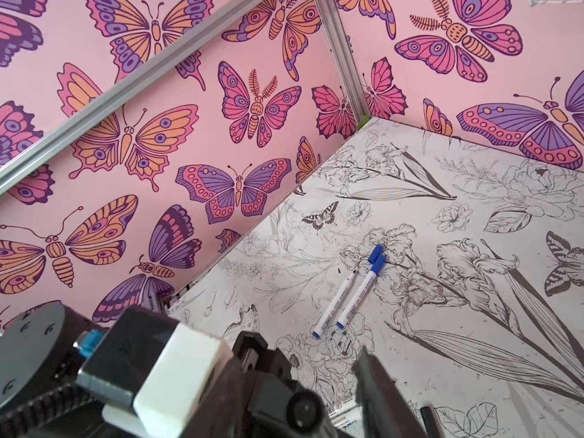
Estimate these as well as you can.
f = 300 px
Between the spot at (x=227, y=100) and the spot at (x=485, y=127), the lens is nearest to the spot at (x=485, y=127).
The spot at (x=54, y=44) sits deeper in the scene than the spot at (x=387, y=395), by 42.3 cm.
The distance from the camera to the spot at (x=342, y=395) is 42.9 cm.
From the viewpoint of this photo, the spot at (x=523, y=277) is 40.7 cm away.
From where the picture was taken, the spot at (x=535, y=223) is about 44.1 cm away.
